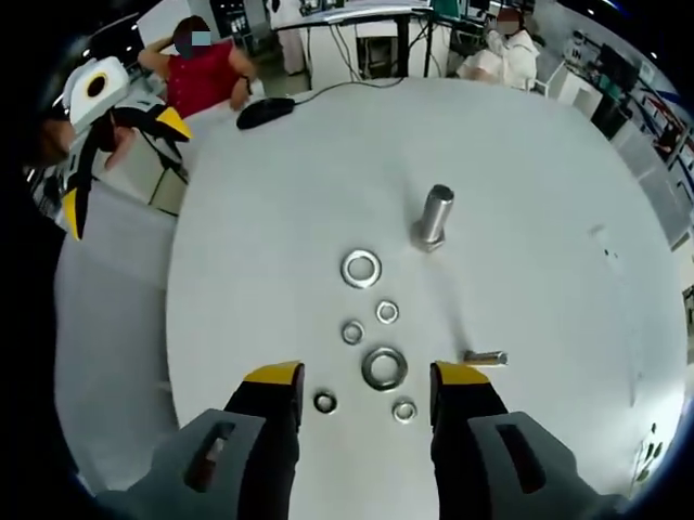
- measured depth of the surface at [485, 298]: 18.4 centimetres
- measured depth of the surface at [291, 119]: 32.3 centimetres
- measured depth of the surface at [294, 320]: 19.3 centimetres
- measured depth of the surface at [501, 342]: 16.7 centimetres
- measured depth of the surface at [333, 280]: 20.4 centimetres
